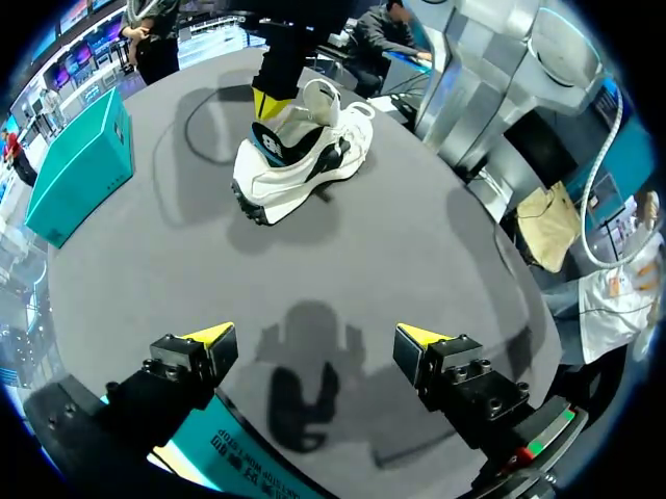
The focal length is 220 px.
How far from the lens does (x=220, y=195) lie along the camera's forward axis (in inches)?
12.90

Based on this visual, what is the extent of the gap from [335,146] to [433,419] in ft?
1.441

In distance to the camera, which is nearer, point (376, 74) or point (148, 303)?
point (148, 303)

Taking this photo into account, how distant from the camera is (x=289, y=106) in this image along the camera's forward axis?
44.8 cm

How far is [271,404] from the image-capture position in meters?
0.222

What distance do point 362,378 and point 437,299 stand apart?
0.166m

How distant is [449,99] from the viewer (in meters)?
0.514

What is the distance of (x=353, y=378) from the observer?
250 millimetres

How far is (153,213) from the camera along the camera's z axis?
0.976 ft

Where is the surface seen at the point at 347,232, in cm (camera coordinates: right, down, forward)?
(3.1, -2.5, 33.2)

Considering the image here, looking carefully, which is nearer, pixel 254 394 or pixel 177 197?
pixel 254 394

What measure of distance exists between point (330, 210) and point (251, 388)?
28.3 cm

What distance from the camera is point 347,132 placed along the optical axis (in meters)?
0.310

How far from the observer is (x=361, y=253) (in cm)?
32.2

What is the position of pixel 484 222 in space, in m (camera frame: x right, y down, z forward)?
(0.344, -0.057, 0.388)

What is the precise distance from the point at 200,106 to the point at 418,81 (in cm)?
104.8

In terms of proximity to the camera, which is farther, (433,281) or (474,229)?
(474,229)

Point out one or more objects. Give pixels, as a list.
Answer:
- sneaker [301,155]
